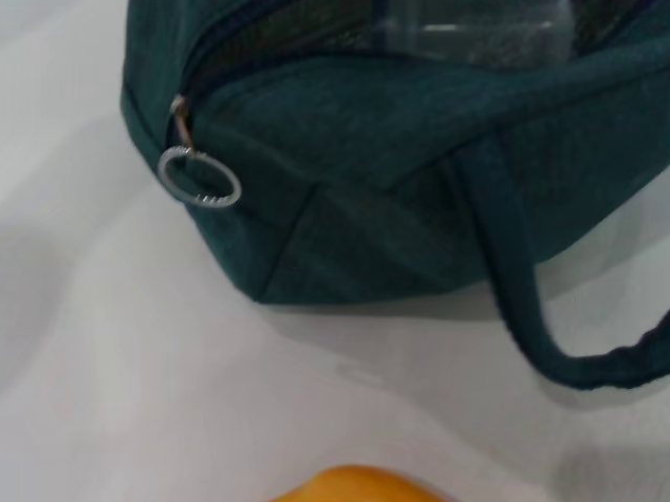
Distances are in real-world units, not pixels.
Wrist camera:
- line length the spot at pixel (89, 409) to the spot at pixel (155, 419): 34 millimeters
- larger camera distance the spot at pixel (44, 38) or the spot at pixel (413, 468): the spot at pixel (44, 38)
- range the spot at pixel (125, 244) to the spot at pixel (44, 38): 204 millimeters
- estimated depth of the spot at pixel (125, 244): 360 millimeters
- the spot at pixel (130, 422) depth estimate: 301 millimeters
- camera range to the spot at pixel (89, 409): 307 millimeters
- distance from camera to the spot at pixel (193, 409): 299 millimeters
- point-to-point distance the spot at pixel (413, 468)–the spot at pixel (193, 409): 105 millimeters
